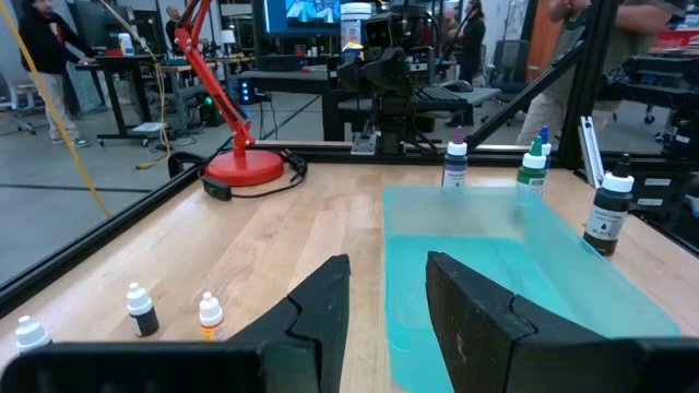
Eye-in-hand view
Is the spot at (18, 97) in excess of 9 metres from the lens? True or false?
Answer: false
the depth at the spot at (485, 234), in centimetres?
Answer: Roughly 45.7 centimetres from the viewpoint.
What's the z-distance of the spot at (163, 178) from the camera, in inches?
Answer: Close to 122.4 inches.
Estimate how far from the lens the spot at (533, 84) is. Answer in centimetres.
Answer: It's 66.4 centimetres away.
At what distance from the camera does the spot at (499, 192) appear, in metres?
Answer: It's about 0.440 metres away.
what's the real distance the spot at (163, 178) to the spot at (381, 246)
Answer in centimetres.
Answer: I'd say 317.6 centimetres.
